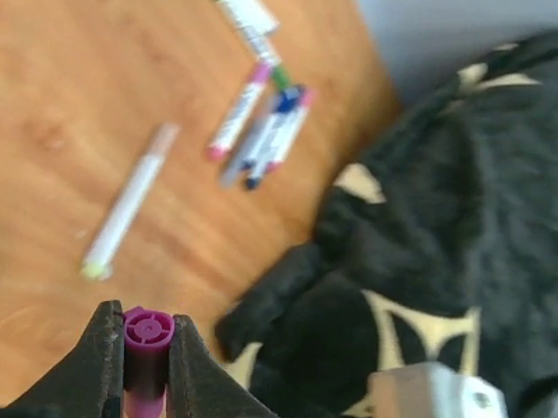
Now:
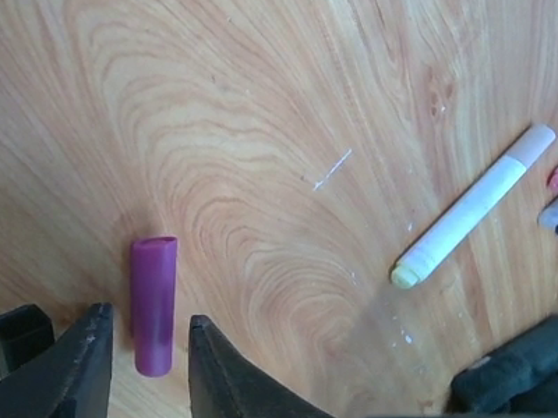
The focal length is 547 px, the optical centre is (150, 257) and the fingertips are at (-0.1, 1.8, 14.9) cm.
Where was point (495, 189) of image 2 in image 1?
[144, 179]
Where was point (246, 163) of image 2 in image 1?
out of view
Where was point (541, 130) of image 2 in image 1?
[165, 127]
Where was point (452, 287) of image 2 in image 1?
[158, 262]
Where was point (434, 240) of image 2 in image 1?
[107, 234]
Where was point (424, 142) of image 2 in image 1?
[54, 172]
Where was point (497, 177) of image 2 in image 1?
[143, 170]
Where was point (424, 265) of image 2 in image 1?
[106, 254]
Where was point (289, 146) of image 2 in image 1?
out of view
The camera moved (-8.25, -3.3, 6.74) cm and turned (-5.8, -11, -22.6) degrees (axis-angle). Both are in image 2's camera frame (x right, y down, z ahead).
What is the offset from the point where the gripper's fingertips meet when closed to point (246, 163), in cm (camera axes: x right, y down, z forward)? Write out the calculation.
In image 1: out of view, so can't triangulate
Depth by eye ≈ 16.6 cm
Right of the camera = (x − centre x) × depth / focal length = (246 − 150) × 16.6 / 547 = 2.9 cm
Down from the camera = (y − centre y) × depth / focal length = (163 − 257) × 16.6 / 547 = -2.9 cm
From the fingertips = (right, down, depth) − fingertips = (2.9, -2.9, 16.6) − (-0.1, 1.8, 14.9) = (3.0, -4.7, 1.7) cm
Between the fingers? no
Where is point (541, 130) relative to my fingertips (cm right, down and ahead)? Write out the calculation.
In image 1: (165, 127)
Lens distortion: small
Corrected for the turn = (165, 127) rotated by (5.8, 11, 22.6) degrees = (335, 101)
Disparity in x = 335 − 541 = -206 px
Pixels from centre = 335 − 150 = 185 px
Depth = (focal length × move right − pixels from centre × move ahead) / disparity = (547 × (-8.25) − 185 × 6.74) / (-206) = (-4512.75 − 1246.9) / (-206) = -5759.65 / (-206) = 28.0 cm
Right of the camera ≈ 20.3 cm
Down from the camera ≈ -6.6 cm
From the fingertips = (right, down, depth) − fingertips = (20.3, -6.6, 28.0) − (-0.1, 1.8, 14.9) = (20.4, -8.4, 13.1) cm
Between the fingers? no
